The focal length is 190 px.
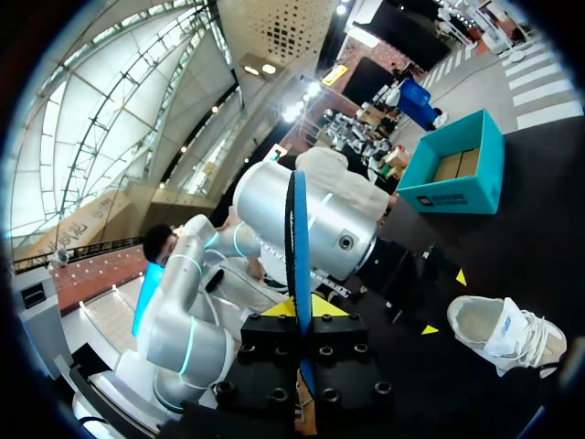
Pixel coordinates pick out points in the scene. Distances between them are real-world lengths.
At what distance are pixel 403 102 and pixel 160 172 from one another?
6.127 meters

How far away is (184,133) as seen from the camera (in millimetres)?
4343

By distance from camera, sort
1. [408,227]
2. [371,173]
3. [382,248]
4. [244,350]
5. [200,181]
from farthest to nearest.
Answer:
[200,181] → [371,173] → [408,227] → [382,248] → [244,350]

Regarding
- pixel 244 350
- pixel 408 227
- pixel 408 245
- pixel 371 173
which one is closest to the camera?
pixel 244 350

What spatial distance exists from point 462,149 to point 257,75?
6.819 m

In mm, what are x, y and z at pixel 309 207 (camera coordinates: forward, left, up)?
(226, -5, 21)

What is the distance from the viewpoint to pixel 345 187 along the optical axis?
147.1 cm

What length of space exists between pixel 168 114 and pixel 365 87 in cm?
589.1

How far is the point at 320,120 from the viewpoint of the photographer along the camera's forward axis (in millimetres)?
5791

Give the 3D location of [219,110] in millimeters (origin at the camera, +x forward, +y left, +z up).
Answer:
(4897, 2723, 3655)

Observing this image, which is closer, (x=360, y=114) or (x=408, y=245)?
(x=408, y=245)

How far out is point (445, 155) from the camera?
2.047 feet

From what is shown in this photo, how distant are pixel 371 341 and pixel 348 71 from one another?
7.007 m

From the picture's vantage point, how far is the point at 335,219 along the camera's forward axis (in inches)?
8.76

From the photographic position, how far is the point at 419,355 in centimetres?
31.9

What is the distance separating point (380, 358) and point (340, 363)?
516mm

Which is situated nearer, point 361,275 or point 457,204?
point 361,275

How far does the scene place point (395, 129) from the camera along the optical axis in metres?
4.358

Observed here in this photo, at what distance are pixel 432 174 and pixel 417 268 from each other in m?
0.671

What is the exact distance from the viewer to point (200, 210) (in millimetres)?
6699

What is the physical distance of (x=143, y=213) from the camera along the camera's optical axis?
13.984ft

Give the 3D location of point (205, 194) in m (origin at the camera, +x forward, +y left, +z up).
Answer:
(6.388, 3.708, 1.140)
